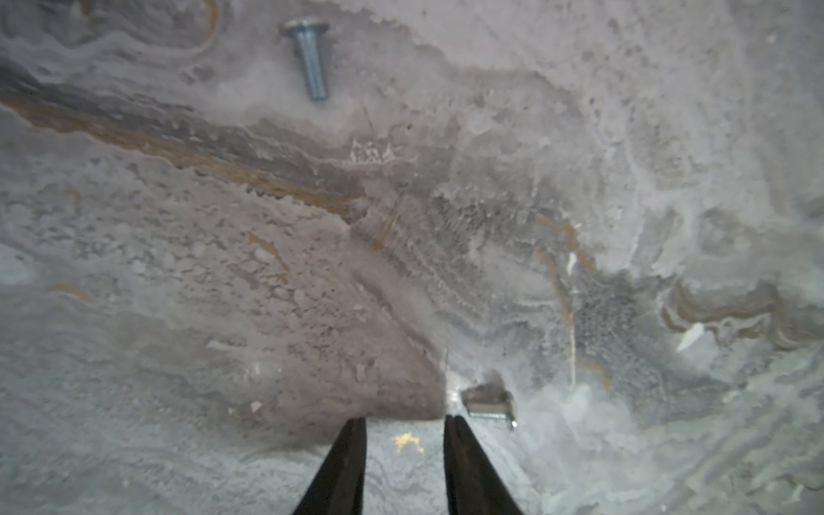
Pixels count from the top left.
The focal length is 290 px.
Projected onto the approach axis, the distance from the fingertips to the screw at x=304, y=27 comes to 2.1 cm.
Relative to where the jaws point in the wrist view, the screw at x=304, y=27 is 10.4 cm up.
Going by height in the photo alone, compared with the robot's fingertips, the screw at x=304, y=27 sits higher.
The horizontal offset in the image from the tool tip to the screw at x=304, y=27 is 2.3 cm to the left.
